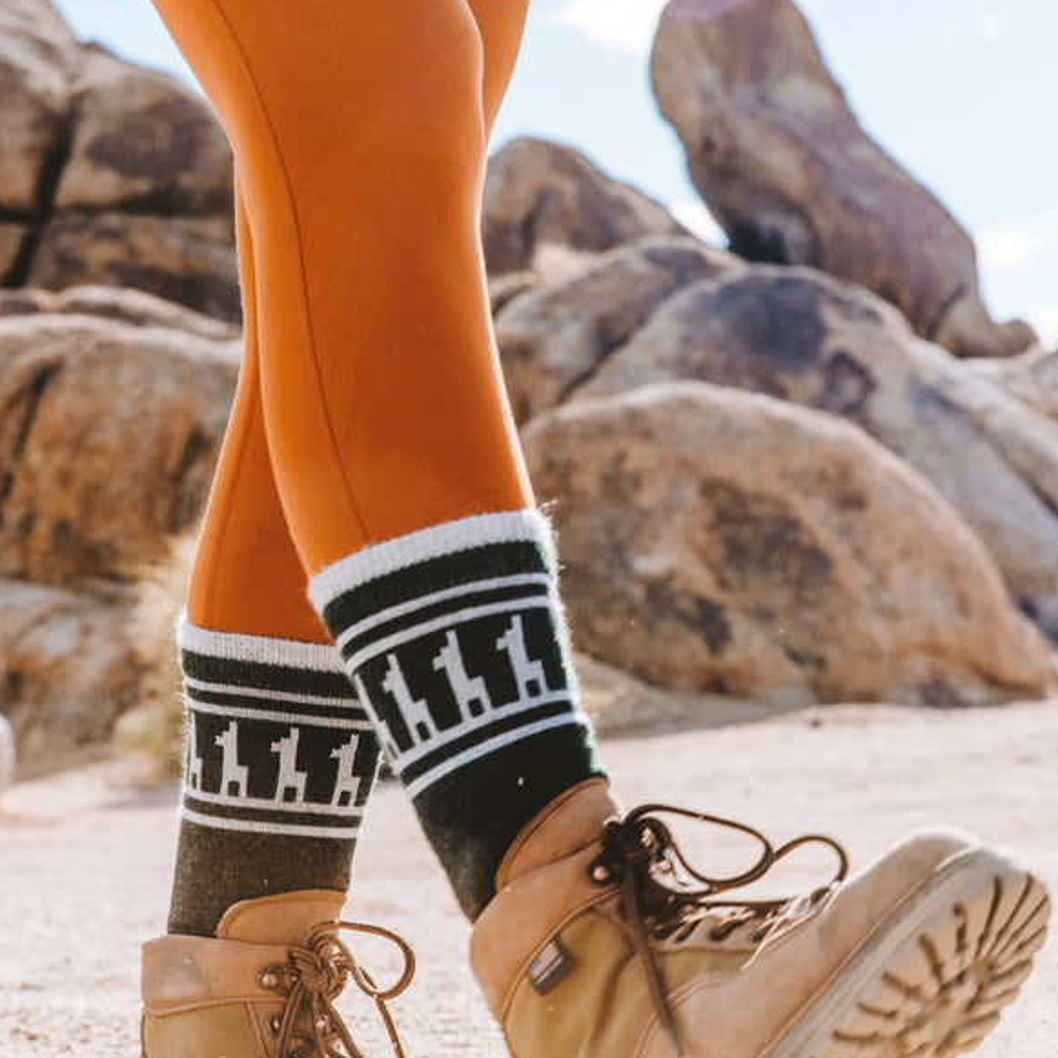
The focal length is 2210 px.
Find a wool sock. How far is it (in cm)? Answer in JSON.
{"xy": [463, 681], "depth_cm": 97.9}
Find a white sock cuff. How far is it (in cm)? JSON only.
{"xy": [432, 549], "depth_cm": 98.0}
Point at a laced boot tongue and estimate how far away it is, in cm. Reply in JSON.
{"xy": [319, 1013], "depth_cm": 116.8}
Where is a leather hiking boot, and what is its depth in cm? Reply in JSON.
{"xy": [723, 1017], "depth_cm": 95.9}
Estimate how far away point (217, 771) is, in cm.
115.1
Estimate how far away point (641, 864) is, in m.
1.000
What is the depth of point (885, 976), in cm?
92.0
